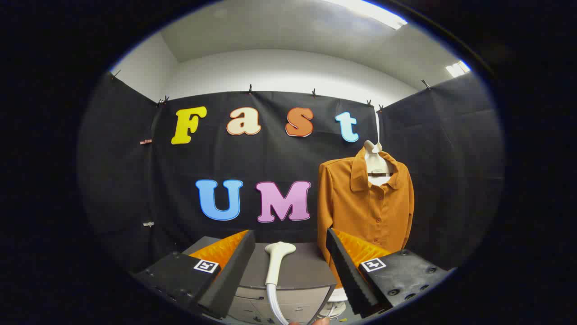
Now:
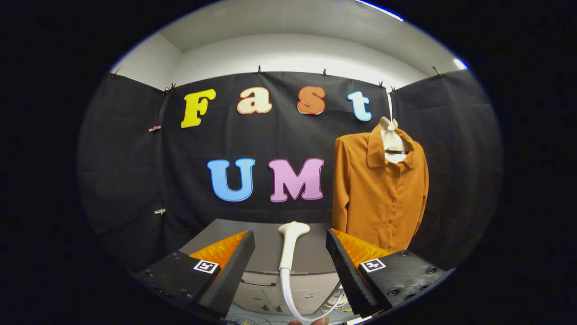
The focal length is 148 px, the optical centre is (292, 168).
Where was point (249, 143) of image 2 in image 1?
[238, 165]
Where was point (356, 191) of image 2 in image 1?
[339, 214]
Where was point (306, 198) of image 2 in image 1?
[293, 219]
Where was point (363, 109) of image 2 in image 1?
[350, 130]
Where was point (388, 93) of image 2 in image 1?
[376, 111]
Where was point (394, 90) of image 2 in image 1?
[382, 108]
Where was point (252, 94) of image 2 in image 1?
[242, 114]
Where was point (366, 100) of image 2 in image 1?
[353, 120]
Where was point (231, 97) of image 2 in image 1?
[221, 116]
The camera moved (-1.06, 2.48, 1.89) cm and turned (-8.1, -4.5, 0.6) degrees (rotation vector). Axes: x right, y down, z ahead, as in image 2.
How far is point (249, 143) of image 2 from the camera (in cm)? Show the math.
Match in image 1: (238, 165)
Lens distortion: small
Without the rotation = (238, 165) rotated by (8.1, 4.5, -0.6) degrees = (250, 145)
Parallax in y = 145 - 143 = 2 px, too small to triangulate
Depth ≈ 91.1 cm
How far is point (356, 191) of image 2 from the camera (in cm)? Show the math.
Match in image 1: (339, 214)
Lens distortion: too large to triangulate
Depth ≈ 43.6 cm
